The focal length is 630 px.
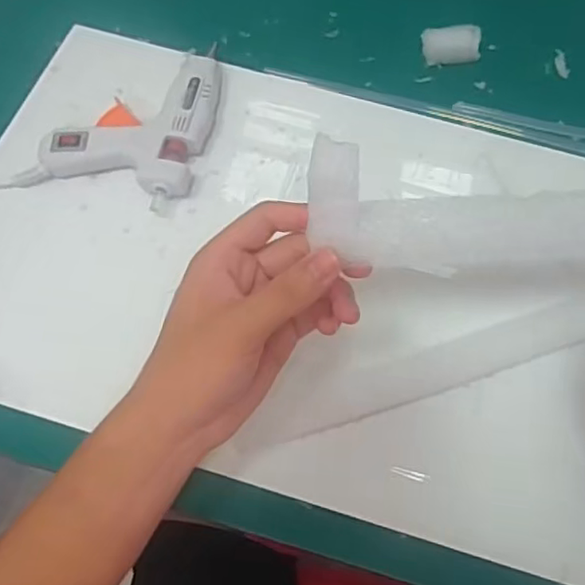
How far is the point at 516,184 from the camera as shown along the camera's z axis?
45.6 centimetres

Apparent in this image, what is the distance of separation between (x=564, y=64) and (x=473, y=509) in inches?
14.56

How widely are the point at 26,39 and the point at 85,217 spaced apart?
0.596 ft

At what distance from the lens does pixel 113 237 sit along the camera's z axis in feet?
1.501

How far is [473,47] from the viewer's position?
0.496 meters

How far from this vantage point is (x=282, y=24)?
54.0 centimetres

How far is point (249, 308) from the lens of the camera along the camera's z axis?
0.294 meters

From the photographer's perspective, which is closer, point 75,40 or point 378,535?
point 378,535

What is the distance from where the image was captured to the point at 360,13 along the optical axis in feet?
1.767

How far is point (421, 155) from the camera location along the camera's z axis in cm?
46.9

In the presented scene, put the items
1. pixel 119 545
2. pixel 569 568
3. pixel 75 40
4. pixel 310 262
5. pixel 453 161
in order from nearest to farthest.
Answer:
pixel 310 262 → pixel 119 545 → pixel 569 568 → pixel 453 161 → pixel 75 40

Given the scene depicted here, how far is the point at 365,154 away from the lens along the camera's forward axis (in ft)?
1.529

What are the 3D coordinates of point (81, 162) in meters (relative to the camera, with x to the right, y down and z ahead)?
(-0.151, -0.095, 0.461)

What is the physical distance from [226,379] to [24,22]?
403mm

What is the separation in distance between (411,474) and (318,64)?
33.6 cm

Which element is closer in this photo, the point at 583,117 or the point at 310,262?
the point at 310,262

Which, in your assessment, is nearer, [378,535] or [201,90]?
[378,535]

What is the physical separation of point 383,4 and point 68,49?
27.5cm

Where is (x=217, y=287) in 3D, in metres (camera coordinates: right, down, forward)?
(-0.036, -0.003, 0.312)

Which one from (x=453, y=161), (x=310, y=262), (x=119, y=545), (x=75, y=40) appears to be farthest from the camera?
(x=75, y=40)

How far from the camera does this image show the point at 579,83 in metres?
0.498

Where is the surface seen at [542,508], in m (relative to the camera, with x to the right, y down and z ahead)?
(0.155, 0.133, 0.385)

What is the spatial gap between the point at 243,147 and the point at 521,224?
219 mm
